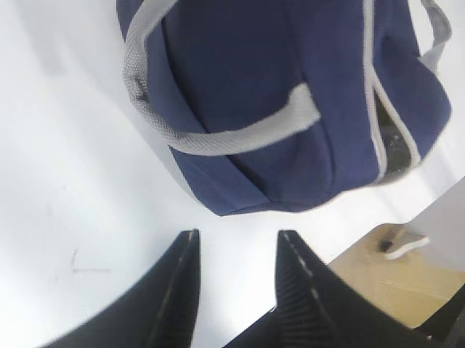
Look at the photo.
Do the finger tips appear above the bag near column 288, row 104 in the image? no
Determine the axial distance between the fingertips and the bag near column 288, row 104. 8.3 cm
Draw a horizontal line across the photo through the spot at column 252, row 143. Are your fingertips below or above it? below
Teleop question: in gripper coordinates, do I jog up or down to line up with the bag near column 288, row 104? up
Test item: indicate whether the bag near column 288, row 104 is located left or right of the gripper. right
